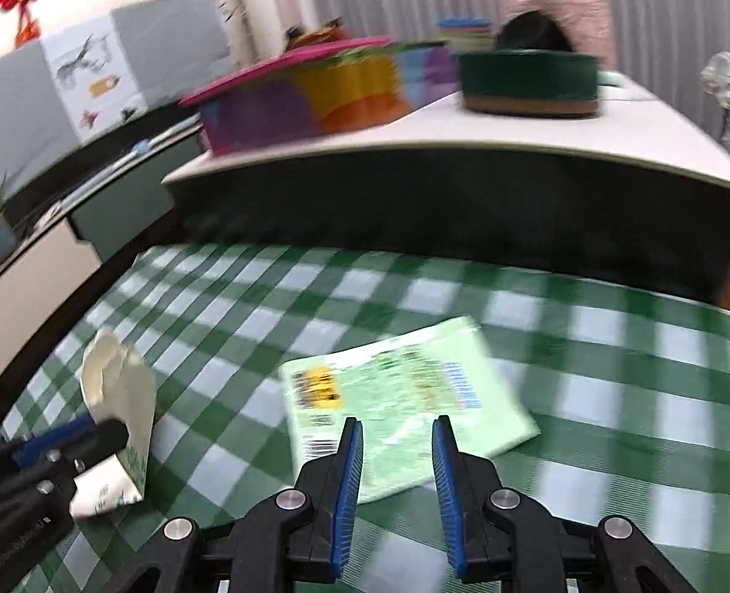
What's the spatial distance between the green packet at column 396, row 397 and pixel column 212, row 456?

4.6 in

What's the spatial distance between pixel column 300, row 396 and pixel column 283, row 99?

10.5 in

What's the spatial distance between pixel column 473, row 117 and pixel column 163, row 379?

13.1 in

